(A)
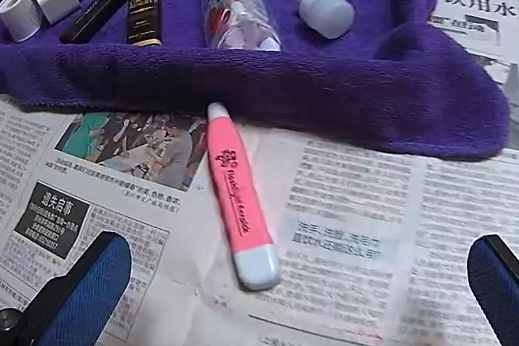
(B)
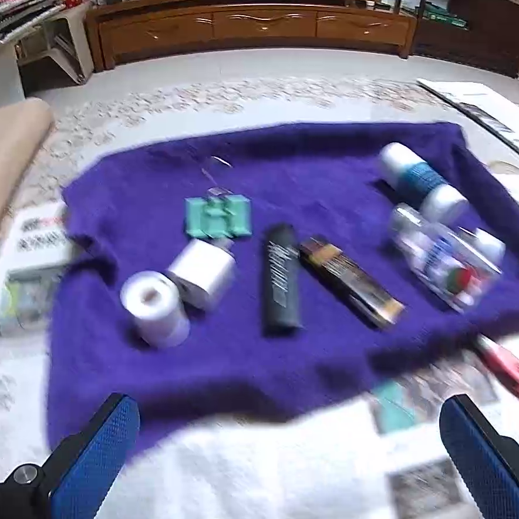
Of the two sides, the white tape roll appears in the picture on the left.
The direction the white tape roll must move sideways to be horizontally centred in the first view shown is right.
